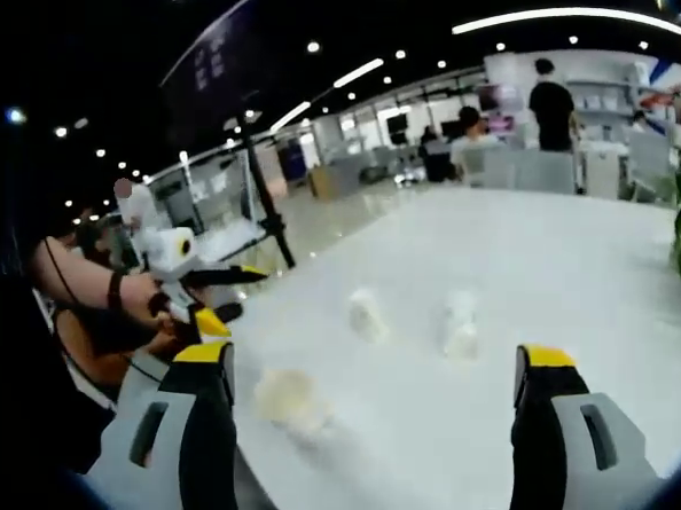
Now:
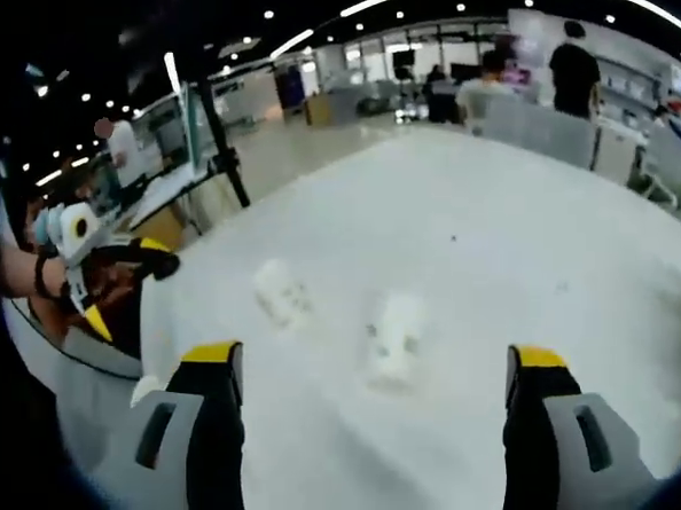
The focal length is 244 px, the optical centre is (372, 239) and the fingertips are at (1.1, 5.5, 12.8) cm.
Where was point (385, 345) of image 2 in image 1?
[460, 318]
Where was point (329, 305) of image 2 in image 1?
[405, 317]
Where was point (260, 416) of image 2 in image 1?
[371, 398]
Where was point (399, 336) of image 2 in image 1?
[467, 312]
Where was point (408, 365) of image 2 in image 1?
[476, 330]
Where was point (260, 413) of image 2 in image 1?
[368, 395]
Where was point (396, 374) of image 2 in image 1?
[470, 337]
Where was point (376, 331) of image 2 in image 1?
[451, 313]
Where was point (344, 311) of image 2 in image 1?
[417, 318]
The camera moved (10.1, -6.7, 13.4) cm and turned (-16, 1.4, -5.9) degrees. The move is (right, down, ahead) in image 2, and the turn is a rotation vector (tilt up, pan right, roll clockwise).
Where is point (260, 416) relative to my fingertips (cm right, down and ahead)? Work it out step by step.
Match in image 1: (371, 398)
Lens distortion: too large to triangulate
Estimated depth ≈ 20.2 cm
Right of the camera ≈ -12.9 cm
Down from the camera ≈ 20.4 cm
Offset = (right, down, depth) − fingertips = (-12.9, 20.4, 20.2) − (1.1, 5.5, 12.8) = (-14.0, 14.9, 7.4) cm
Would the fingertips close on that exact spot? no
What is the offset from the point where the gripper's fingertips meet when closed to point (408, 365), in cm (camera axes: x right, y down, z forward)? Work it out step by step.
Match in image 1: (476, 330)
Lens distortion: noticeable, but triangulation still works here
Corrected for the turn = (476, 330) rotated by (16, -1.4, 5.9) degrees = (457, 267)
Disparity in y = 267 − 365 = -98 px
Pixels from centre = 267 − 239 = 28 px
Depth = (focal length × move down − pixels from centre × move ahead) ÷ disparity = (244 × (-6.7) − 28 × 13.4) ÷ (-98) = (-1634.8 − 375.2) ÷ (-98) = -2010 ÷ (-98) = 20.5 cm
Right of the camera ≈ 3.3 cm
Down from the camera ≈ 11.8 cm
Offset = (right, down, depth) − fingertips = (3.3, 11.8, 20.5) − (1.1, 5.5, 12.8) = (2.2, 6.3, 7.7) cm
Would the fingertips close on that exact spot? no
